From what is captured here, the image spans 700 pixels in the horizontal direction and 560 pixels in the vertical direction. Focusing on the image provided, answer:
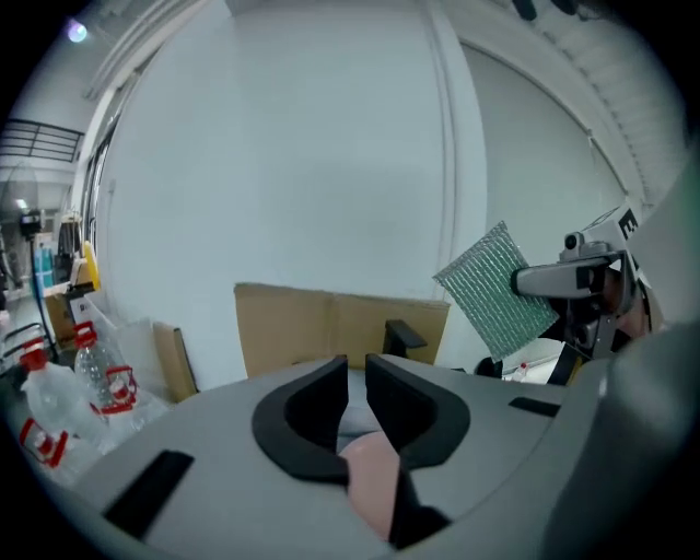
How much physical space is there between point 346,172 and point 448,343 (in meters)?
0.550

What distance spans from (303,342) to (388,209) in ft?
1.354

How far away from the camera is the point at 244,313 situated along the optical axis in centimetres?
41.6

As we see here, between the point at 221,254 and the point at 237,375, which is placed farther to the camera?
the point at 237,375

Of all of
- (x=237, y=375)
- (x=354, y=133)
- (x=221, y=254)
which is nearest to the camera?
(x=354, y=133)

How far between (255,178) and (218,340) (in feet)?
1.683

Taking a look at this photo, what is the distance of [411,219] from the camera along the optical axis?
38.2 cm

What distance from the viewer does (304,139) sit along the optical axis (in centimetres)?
34.6

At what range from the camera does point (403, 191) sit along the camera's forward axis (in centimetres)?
37.1

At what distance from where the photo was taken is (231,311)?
0.422 meters

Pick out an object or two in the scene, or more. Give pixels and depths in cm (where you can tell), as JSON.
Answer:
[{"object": "scrubber", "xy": [499, 290], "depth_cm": 10.9}, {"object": "pink plate", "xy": [372, 481]}]

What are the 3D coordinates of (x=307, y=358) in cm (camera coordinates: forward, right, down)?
(43.1, -12.4, 22.8)

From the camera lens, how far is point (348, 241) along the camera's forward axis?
1.285 feet

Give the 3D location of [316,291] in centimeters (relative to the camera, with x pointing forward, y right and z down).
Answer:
(40.4, -8.8, 3.5)

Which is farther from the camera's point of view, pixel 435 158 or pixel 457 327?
pixel 457 327

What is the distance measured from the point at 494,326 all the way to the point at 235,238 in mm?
540

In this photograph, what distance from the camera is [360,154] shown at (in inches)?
13.98

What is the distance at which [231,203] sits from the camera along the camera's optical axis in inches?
14.72
